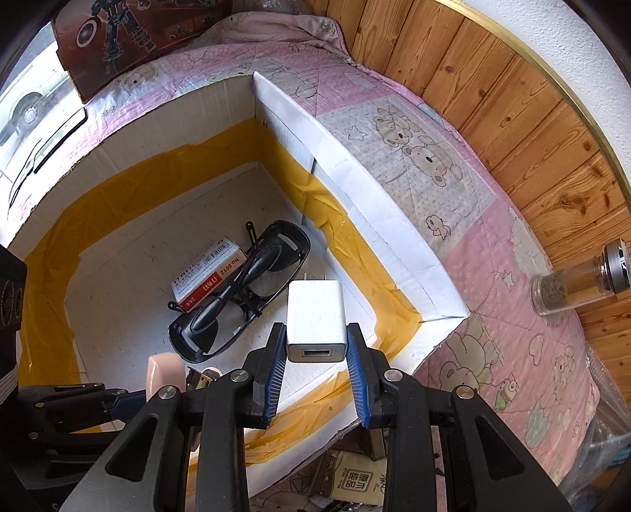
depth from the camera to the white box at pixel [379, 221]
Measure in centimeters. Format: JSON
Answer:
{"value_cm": 12.7}
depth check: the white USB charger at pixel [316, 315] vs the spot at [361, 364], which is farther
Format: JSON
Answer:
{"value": "white USB charger at pixel [316, 315]"}
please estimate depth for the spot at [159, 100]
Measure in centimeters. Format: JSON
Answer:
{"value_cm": 27.3}
